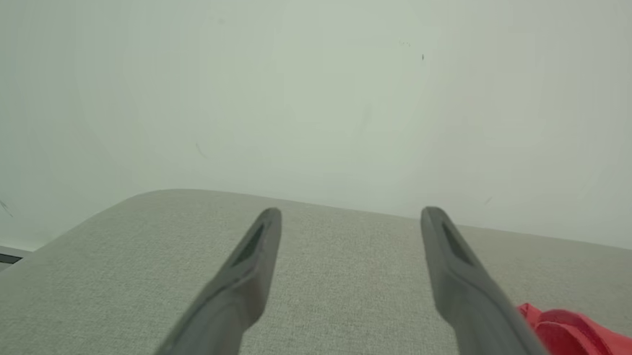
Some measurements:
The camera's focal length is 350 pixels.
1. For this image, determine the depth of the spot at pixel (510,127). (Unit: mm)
646
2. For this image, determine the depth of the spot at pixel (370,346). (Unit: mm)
270
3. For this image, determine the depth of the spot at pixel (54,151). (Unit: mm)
768
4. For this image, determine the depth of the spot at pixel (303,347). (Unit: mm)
268
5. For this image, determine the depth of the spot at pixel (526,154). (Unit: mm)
655
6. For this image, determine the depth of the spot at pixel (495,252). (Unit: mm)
436
